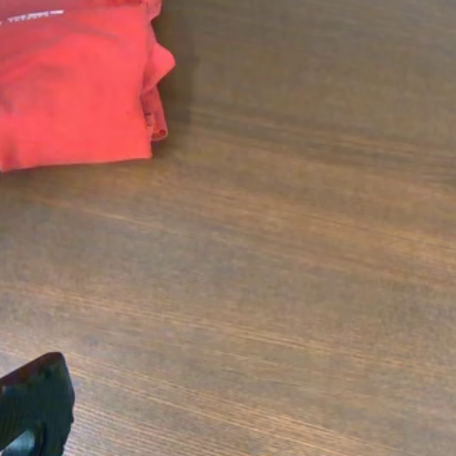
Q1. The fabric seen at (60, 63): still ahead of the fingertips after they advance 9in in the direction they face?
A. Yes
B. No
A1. A

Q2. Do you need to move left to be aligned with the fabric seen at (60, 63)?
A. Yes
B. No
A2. A

